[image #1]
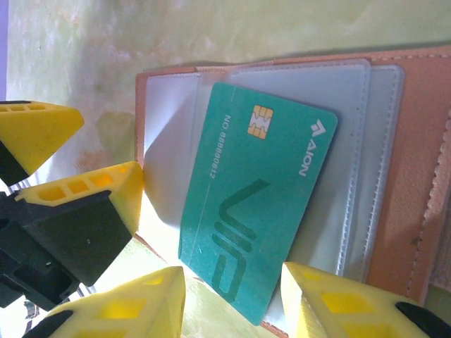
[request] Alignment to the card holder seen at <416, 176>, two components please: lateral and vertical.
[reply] right: 53mm, up: 37mm
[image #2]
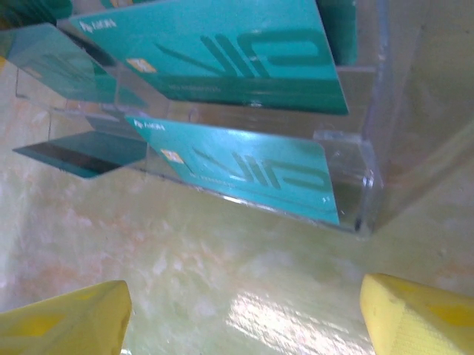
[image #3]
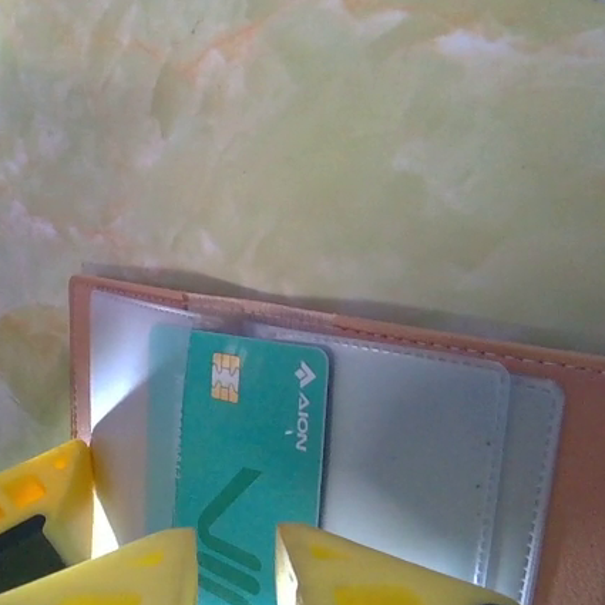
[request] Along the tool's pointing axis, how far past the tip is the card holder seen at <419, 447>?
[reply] 21mm
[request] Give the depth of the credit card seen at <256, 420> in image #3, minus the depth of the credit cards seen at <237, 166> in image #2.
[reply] 21mm
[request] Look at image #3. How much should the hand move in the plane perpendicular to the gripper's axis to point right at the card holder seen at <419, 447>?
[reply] right: 37mm, up: 6mm
